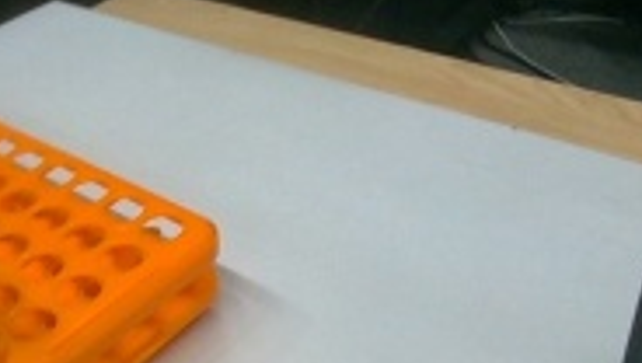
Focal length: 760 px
Am I right that the orange rack near (x=75, y=270) is closer to the camera than the spot at pixel (x=608, y=186), or not?
[A] Yes
[B] No
-> [A]
Am I right that the spot at pixel (x=78, y=1) is closer to the camera than the spot at pixel (x=528, y=319), or not?
[A] No
[B] Yes
-> [A]
Am I right that the spot at pixel (x=280, y=357) is closer to the camera than the spot at pixel (x=511, y=134), or not?
[A] Yes
[B] No
-> [A]
the depth at the spot at pixel (x=326, y=204)?
[A] 393 millimeters
[B] 854 millimeters
[C] 83 millimeters
[D] 180 millimeters
-> [A]
